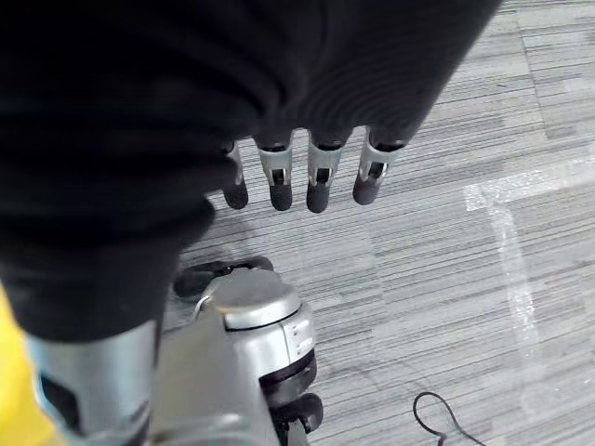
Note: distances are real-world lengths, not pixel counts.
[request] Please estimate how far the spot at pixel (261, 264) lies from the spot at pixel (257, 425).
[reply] About 39.7 centimetres.
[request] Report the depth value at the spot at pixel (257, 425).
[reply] About 19.3 centimetres.
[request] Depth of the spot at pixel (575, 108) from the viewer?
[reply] About 65.8 centimetres.
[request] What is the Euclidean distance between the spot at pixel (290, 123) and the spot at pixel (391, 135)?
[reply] About 4.2 centimetres.
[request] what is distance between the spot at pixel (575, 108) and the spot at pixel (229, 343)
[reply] About 90.8 centimetres.
